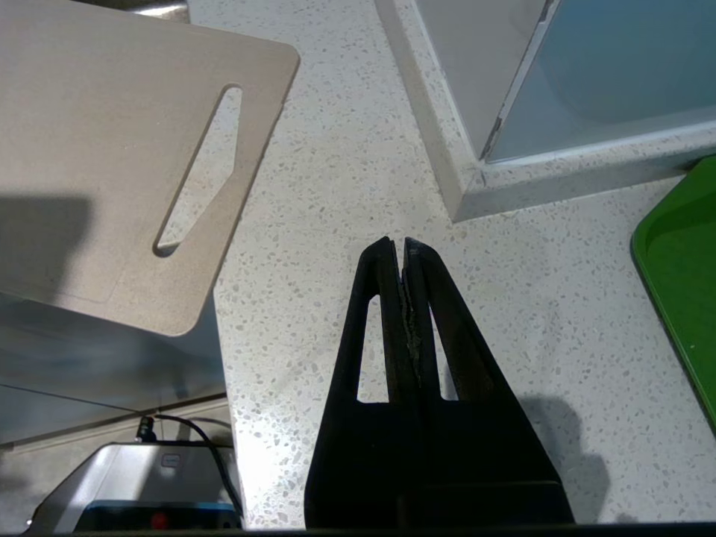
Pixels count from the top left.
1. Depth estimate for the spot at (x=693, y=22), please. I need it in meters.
~0.205 meters
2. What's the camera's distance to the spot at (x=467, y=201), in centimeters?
~29.1 centimeters
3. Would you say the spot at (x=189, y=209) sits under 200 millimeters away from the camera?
No
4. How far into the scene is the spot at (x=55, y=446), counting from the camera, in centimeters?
~106.4 centimeters
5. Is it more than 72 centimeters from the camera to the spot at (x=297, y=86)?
No
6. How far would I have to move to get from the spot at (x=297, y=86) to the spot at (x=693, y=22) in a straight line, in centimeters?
~24.5 centimeters
